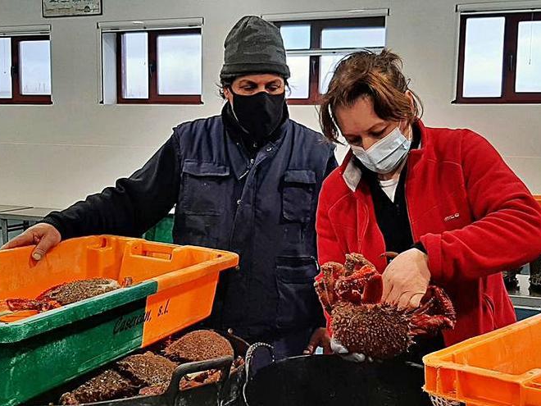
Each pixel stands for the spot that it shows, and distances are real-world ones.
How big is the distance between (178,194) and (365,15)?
3.87m

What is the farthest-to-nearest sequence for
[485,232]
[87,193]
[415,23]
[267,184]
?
[87,193] → [415,23] → [267,184] → [485,232]

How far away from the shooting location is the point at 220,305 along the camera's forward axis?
2.11 metres

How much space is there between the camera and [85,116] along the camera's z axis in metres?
6.74

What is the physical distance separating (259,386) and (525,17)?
4598mm

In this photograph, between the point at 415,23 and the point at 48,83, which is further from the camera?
the point at 48,83

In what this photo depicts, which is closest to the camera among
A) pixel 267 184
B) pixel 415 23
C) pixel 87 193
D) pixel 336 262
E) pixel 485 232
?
pixel 485 232

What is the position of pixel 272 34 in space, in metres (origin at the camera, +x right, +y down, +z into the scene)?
(0.01, -0.52, 2.18)

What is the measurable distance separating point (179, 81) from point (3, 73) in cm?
210

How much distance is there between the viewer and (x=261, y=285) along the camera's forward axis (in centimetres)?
213

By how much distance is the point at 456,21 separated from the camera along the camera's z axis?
17.6ft

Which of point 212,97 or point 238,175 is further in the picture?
point 212,97

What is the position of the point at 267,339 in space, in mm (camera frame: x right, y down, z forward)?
(-9, 413, 2146)

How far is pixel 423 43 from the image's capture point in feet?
18.0

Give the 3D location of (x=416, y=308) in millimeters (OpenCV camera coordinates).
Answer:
(319, 230, 1539)

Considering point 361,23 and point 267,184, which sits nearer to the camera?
point 267,184

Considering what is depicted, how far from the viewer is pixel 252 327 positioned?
2137mm

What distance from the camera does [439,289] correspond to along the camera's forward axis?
5.09 ft

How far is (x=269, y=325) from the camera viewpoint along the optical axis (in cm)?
214

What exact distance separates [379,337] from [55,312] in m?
0.69

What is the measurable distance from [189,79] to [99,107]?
0.93 metres

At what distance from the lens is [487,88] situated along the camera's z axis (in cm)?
549

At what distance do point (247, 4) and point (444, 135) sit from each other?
470 cm
